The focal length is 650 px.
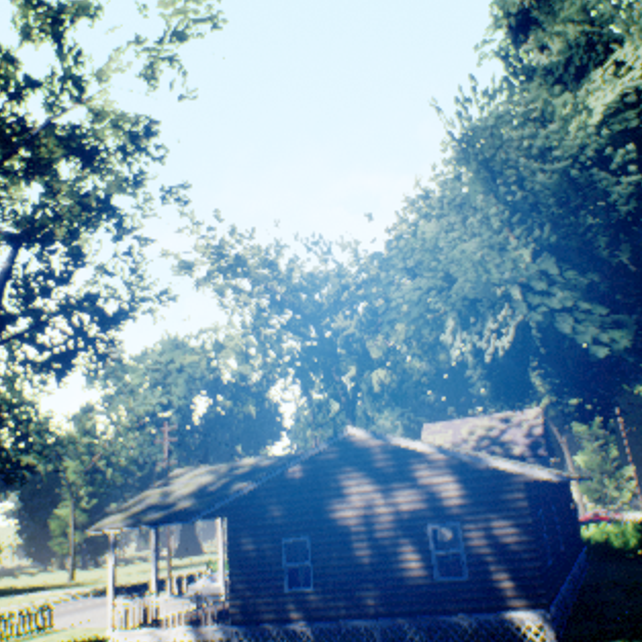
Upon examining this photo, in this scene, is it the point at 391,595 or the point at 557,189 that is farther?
the point at 391,595

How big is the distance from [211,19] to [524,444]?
49.7 metres

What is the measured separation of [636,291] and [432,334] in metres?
21.5

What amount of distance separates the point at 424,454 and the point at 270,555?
20.4ft

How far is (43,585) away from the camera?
7617 centimetres

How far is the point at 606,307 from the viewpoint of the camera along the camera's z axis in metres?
23.5

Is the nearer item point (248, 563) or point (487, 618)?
point (487, 618)

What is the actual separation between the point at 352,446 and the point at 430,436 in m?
43.4

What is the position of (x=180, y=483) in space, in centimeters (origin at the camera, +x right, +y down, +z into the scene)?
(-578, 660, 2831)

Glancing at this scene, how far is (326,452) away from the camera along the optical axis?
74.4 ft

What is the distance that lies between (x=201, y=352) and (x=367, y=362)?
13256mm

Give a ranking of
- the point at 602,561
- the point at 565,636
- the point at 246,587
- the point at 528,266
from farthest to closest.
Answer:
the point at 602,561 > the point at 528,266 > the point at 246,587 > the point at 565,636

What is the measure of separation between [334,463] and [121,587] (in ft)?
146

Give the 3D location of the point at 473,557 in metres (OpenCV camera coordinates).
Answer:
(4.55, 6.85, 20.15)

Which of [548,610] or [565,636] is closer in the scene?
[548,610]

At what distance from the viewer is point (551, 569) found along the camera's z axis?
21.5m

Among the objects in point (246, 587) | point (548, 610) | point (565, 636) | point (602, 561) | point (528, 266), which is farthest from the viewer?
point (602, 561)

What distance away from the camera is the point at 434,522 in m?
20.8

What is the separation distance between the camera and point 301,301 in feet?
160

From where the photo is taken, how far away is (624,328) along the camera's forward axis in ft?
73.8

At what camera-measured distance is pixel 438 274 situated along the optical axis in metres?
25.3

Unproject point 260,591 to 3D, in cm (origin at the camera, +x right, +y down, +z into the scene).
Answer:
(-193, 873, 2261)

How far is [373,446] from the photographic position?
22066 millimetres
